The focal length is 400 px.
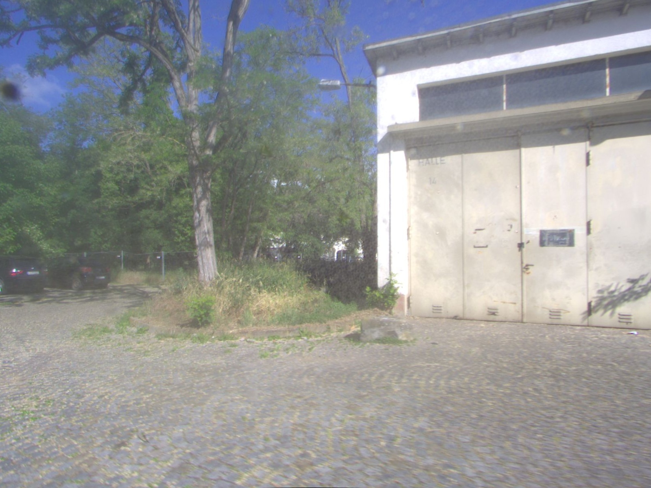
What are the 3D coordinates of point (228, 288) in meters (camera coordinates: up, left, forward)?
(-0.96, 2.22, 9.02)

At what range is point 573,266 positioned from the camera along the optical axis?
7571 millimetres

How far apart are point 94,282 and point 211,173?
526 inches

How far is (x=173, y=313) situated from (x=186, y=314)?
684 millimetres

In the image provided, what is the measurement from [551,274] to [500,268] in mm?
878

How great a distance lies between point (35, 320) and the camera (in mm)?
9670

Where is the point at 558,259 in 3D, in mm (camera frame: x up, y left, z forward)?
(-276, -4370, 7663)

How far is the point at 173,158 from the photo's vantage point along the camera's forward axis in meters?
9.52

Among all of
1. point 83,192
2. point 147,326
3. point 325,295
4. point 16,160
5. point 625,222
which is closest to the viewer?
point 625,222

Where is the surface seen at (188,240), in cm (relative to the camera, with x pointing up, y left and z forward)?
(20, 978, 2806)

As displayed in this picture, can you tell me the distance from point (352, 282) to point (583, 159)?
22.1 feet

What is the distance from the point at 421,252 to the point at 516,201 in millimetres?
2038

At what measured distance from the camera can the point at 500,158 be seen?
807cm

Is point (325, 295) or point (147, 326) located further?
point (325, 295)

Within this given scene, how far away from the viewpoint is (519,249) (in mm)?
7902

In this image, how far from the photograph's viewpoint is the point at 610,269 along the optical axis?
24.1 ft

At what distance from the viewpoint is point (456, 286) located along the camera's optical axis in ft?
27.2

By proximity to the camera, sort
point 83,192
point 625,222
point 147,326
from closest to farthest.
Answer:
1. point 625,222
2. point 147,326
3. point 83,192

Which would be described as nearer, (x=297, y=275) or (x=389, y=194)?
(x=389, y=194)

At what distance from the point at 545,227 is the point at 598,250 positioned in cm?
94

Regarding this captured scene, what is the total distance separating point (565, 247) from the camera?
7650 mm

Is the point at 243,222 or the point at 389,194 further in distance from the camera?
the point at 243,222

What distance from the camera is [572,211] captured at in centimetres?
762
